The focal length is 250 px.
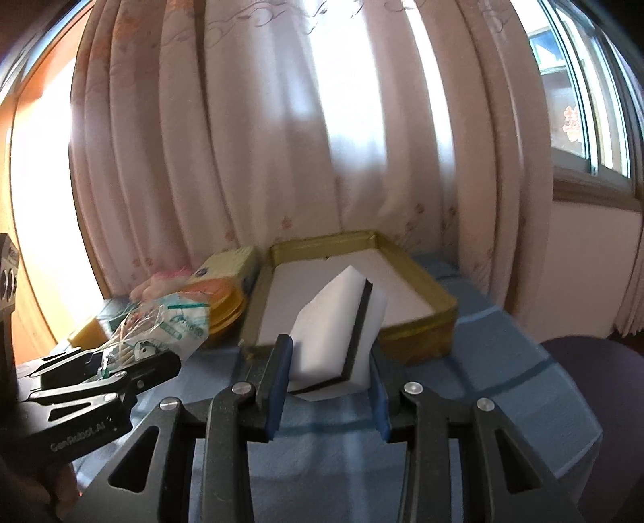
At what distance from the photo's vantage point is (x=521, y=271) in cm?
36.3

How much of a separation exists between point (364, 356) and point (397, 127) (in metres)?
0.375

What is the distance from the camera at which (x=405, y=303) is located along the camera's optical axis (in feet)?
0.945

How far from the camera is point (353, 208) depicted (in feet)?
1.370

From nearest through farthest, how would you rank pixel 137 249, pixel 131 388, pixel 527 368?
1. pixel 131 388
2. pixel 527 368
3. pixel 137 249

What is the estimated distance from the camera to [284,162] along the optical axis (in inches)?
14.45

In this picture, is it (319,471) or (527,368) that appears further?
(527,368)

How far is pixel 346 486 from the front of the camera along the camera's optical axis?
0.374 ft

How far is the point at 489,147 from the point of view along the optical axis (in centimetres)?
24.2

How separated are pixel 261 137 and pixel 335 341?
14.59 inches

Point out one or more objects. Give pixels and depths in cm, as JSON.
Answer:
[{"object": "white sponge", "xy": [334, 334], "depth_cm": 9.8}, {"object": "gold tin", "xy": [419, 282], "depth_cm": 28.6}]

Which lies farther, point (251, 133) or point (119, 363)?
point (251, 133)

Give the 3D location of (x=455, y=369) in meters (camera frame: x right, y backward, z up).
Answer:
(0.118, -0.190, -0.084)

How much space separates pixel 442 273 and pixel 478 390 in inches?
8.98

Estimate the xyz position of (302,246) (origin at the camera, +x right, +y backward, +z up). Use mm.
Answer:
(-41, -446, 55)

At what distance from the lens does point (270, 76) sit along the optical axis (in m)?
0.288

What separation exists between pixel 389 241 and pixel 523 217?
267mm

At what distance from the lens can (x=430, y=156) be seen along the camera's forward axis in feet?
1.161
